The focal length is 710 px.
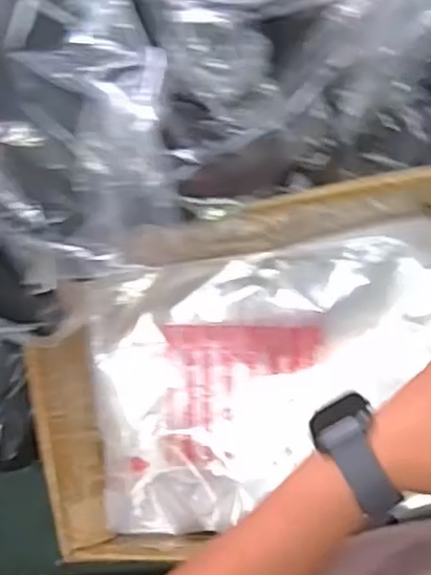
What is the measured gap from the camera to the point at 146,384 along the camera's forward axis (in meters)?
0.792

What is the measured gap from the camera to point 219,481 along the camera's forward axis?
758 mm

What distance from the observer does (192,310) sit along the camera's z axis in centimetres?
78.0

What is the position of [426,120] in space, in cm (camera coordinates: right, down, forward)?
(23.4, -18.1, 79.0)

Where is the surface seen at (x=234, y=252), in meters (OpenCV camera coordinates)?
(0.022, -0.034, 0.761)

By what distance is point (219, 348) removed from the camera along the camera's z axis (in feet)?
2.554

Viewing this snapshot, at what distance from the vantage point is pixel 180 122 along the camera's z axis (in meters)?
0.600

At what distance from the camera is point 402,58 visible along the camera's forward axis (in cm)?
69.6

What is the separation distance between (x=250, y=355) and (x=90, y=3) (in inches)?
14.87

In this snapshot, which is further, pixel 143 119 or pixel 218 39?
pixel 218 39

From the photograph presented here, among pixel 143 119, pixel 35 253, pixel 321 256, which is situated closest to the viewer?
pixel 143 119

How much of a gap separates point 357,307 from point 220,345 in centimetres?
15.5

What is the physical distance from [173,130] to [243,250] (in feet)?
0.640

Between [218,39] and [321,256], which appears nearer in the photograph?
[218,39]

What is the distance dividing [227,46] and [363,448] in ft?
1.234

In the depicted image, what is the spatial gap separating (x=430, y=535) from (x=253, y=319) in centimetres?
36.9

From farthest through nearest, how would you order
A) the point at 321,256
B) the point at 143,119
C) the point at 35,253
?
the point at 321,256 → the point at 35,253 → the point at 143,119

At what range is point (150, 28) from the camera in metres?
0.605

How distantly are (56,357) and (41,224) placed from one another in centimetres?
20.6

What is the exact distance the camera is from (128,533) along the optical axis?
71.8 cm

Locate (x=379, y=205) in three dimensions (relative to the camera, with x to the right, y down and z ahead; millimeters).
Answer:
(156, -76, 672)

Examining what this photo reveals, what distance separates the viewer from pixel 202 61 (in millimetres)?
610
